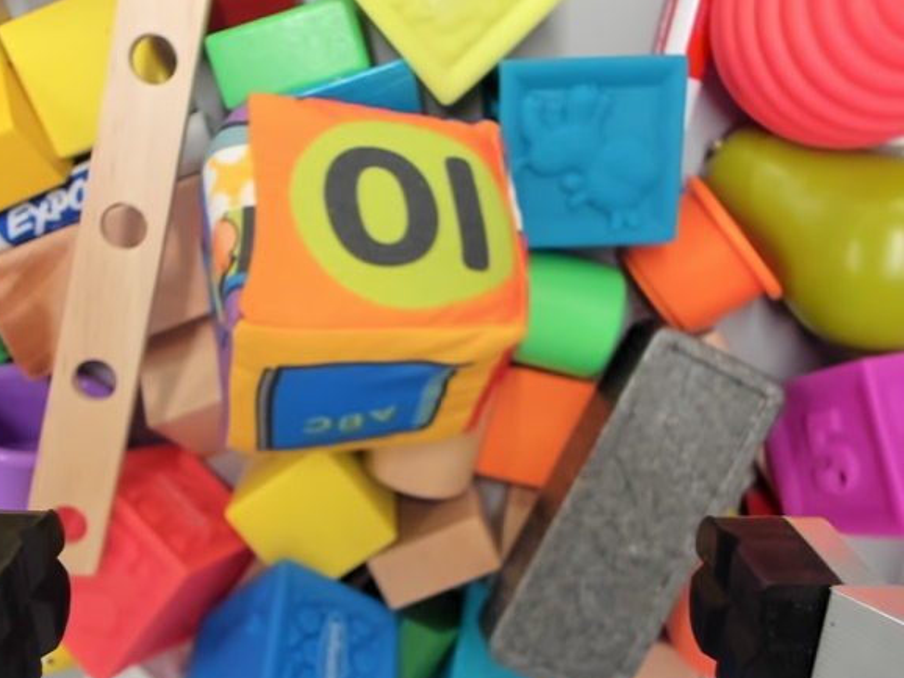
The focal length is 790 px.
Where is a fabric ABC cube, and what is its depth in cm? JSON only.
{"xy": [380, 321], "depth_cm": 18.8}
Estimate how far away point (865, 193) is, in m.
0.247
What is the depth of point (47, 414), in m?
0.254
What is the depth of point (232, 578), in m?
0.305
